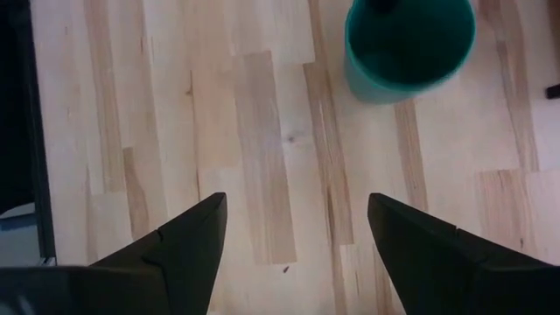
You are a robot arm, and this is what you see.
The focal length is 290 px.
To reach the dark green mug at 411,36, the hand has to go right.
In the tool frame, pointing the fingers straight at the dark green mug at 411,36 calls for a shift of 10.1 cm right and 6.7 cm up.
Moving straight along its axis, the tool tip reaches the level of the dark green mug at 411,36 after 16.5 cm.
